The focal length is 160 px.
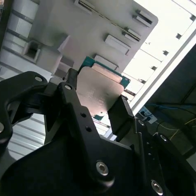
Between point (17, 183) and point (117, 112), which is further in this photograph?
point (117, 112)

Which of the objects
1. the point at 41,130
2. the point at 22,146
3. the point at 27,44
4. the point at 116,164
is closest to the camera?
the point at 116,164

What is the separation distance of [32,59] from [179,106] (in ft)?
4.418

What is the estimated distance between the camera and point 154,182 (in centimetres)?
7.0

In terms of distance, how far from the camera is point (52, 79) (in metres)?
0.120

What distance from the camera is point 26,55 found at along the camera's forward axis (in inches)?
12.19

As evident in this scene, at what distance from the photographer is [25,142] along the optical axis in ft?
1.591

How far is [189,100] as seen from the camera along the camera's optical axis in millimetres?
1388

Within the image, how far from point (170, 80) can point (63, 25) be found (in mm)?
1153

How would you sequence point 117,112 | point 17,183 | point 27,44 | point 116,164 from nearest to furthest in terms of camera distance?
1. point 17,183
2. point 116,164
3. point 117,112
4. point 27,44

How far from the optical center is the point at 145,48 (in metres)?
0.359

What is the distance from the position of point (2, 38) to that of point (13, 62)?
2.36 inches

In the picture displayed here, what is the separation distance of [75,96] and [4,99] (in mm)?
41

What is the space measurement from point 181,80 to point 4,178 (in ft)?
4.645

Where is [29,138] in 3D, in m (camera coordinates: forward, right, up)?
(0.477, -0.210, -0.123)

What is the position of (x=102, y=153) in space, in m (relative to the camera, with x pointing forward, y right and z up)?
(0.068, 0.002, -0.023)

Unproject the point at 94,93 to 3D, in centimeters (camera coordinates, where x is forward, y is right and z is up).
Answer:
(14.6, -0.3, 0.3)

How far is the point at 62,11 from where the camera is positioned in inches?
12.12

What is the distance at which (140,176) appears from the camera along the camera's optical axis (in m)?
0.073

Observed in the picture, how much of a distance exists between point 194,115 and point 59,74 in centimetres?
147.3

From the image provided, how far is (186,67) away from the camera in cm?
124.1

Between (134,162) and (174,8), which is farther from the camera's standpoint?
(174,8)

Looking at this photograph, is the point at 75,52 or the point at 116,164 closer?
the point at 116,164
